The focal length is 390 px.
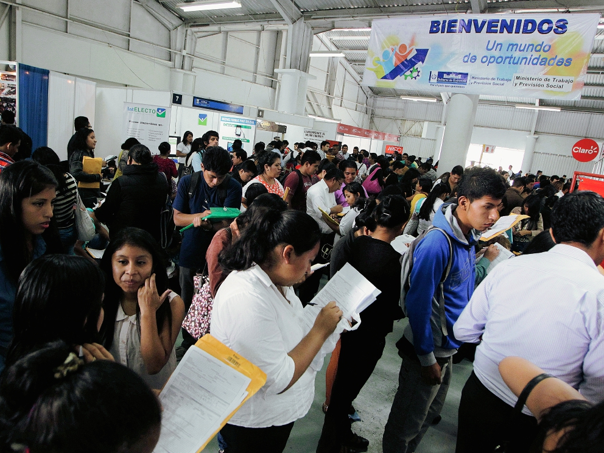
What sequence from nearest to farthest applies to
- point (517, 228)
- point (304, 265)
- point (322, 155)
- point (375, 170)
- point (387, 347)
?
point (304, 265) → point (387, 347) → point (517, 228) → point (375, 170) → point (322, 155)

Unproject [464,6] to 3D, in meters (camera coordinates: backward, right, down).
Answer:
(-9.07, 3.80, -5.14)

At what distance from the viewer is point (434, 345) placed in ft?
6.22

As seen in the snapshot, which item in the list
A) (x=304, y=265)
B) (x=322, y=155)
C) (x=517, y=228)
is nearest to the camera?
(x=304, y=265)

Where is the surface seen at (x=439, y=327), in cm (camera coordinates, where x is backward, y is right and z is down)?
(-187, 66, 49)

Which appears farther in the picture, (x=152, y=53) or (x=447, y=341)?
(x=152, y=53)

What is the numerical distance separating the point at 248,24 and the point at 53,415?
48.8 feet

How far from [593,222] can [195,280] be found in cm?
187

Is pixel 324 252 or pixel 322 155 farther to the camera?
pixel 322 155

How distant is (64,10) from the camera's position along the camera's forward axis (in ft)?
34.5

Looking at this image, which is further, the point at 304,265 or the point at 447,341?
the point at 447,341

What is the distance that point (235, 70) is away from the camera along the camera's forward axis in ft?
51.6

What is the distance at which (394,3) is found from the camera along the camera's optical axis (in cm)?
986

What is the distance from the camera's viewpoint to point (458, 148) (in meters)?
9.32

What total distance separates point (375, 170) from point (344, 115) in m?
17.2

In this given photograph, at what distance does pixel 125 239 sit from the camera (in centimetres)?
154

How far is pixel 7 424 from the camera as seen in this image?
2.41 ft

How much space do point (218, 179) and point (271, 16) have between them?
1124cm

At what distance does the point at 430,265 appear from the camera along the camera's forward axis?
174 cm

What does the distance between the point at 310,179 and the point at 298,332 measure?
3.45m

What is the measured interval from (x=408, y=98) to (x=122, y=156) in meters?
21.1

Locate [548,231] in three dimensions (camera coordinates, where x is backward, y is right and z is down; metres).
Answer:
(-2.50, 1.57, 0.03)

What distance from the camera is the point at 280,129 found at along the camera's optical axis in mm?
11670
